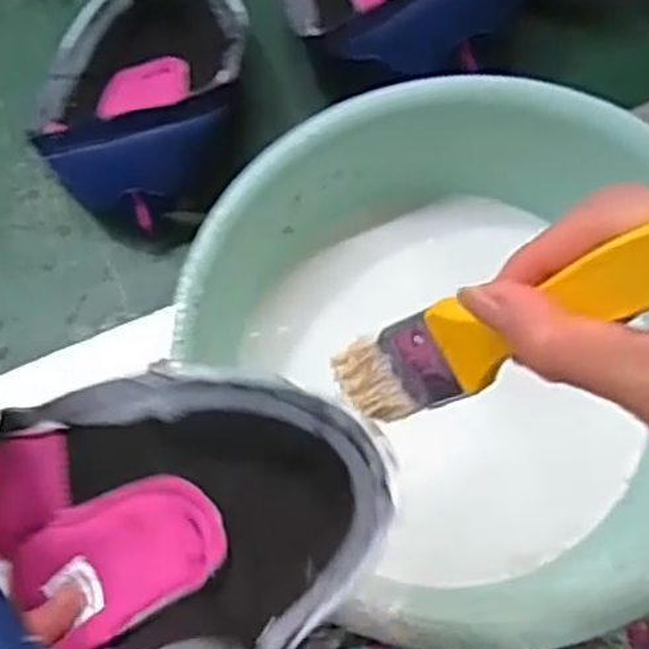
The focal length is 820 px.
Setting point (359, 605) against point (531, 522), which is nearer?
point (359, 605)

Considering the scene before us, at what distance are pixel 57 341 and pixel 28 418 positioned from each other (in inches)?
10.01

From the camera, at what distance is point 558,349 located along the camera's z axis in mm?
255

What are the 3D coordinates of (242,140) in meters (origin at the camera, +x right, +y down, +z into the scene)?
(-0.063, -0.130, 0.622)

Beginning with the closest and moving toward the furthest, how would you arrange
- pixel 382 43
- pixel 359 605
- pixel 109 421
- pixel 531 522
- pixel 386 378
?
pixel 386 378 → pixel 109 421 → pixel 359 605 → pixel 531 522 → pixel 382 43

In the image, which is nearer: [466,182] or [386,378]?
[386,378]

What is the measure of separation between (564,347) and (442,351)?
5.5cm

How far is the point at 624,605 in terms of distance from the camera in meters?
0.43

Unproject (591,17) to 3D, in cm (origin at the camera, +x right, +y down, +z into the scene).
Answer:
(17.6, -20.4, 65.2)

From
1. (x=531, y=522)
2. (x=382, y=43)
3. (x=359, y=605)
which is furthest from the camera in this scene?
(x=382, y=43)

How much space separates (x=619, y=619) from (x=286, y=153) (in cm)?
30.4

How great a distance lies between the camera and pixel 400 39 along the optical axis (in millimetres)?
595

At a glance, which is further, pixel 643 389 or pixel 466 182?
pixel 466 182

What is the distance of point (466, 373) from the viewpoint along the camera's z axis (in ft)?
0.98

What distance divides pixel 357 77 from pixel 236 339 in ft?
0.80

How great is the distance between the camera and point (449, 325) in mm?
299

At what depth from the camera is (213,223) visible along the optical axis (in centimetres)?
47.4

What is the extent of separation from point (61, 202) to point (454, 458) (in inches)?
13.75

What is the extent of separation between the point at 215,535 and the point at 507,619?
0.18m

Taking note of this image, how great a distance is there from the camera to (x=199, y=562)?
0.33 meters

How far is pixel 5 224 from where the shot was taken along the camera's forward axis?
0.62 m

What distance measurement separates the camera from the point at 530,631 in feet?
1.39

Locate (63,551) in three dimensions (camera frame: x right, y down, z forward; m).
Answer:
(-0.114, 0.099, 0.336)
